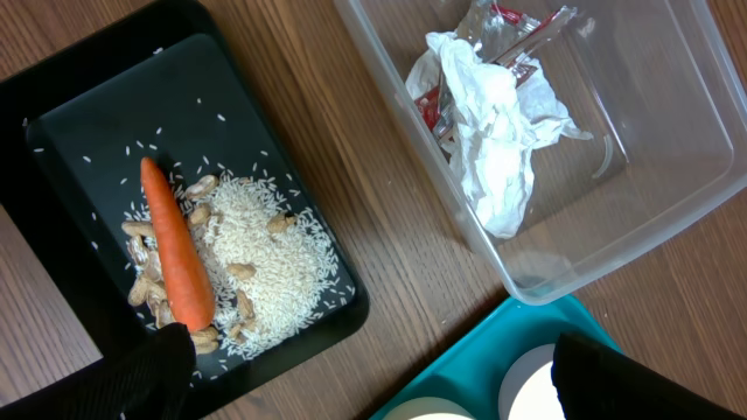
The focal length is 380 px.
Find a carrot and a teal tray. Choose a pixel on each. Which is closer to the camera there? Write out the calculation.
Carrot: pixel (184, 274), depth ≈ 27.9 cm
Teal tray: pixel (462, 378), depth ≈ 32.8 cm
Compare the depths: 27.9 < 32.8
Answer: carrot
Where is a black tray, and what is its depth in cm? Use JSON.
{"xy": [89, 103], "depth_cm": 28.9}
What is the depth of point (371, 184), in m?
0.312
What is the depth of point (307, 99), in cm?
30.3
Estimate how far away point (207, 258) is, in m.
0.298
